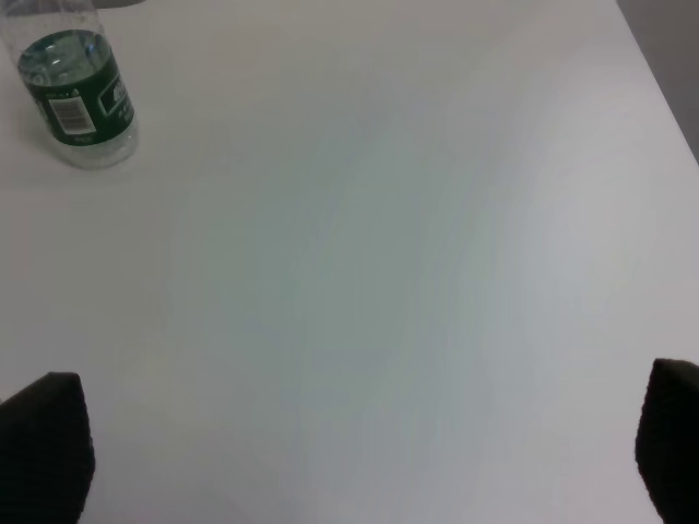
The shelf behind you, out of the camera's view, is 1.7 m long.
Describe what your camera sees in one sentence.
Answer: A clear bottle with a green label stands near the upper-left corner of a mostly empty white surface, with two dark gripper fingers at the lower edges.
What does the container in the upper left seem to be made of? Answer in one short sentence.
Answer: It seems to be made of clear plastic.
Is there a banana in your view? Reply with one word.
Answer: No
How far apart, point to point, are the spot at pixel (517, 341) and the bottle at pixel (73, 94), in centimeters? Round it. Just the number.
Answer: 30
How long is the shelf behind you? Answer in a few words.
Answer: 1.7 m long
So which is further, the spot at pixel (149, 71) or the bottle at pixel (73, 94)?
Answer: spot at pixel (149, 71)
